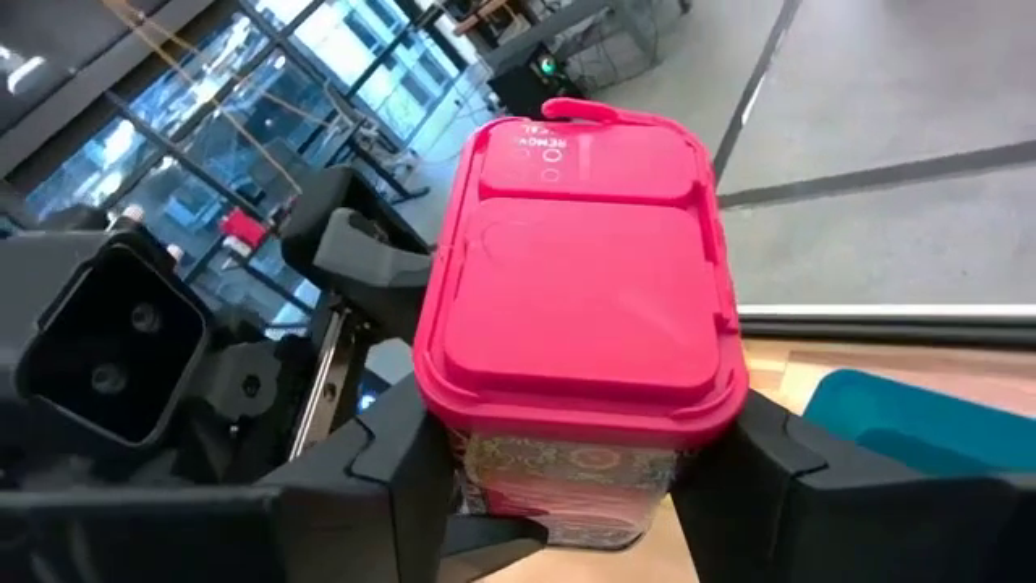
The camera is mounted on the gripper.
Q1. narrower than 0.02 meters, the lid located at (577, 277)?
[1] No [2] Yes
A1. 1

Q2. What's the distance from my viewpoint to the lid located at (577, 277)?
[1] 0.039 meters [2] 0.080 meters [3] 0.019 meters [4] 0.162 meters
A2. 2

